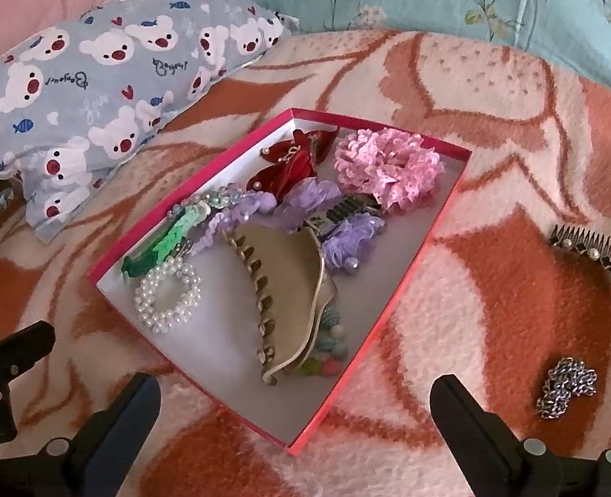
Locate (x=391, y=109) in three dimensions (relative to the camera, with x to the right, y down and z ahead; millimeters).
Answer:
(105, -171, 378)

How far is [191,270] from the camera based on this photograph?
243mm

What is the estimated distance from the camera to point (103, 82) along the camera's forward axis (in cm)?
33.4

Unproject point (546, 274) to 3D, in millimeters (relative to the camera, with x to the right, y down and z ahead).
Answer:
(196, 16, 221)

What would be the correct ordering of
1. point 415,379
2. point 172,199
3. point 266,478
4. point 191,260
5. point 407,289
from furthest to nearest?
1. point 172,199
2. point 191,260
3. point 407,289
4. point 415,379
5. point 266,478

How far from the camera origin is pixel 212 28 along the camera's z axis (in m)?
0.432

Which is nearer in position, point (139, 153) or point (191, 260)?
point (191, 260)

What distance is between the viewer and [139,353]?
192 millimetres

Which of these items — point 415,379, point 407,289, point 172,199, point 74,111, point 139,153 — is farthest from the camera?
point 139,153

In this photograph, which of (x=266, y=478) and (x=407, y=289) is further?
(x=407, y=289)

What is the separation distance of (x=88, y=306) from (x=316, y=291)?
190mm

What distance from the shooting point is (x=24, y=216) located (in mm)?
371

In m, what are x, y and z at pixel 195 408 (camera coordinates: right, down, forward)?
(-0.063, 0.092, 0.171)

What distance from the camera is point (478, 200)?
273mm

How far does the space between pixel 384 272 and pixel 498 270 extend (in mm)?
92

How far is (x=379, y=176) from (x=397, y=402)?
163mm

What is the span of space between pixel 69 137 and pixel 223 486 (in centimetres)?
41.0

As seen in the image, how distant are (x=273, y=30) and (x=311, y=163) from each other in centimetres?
40.5

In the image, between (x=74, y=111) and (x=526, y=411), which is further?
(x=74, y=111)

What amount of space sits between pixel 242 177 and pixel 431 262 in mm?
200

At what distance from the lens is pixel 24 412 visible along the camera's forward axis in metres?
0.170

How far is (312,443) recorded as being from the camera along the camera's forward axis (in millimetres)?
156

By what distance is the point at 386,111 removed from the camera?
37.5 centimetres
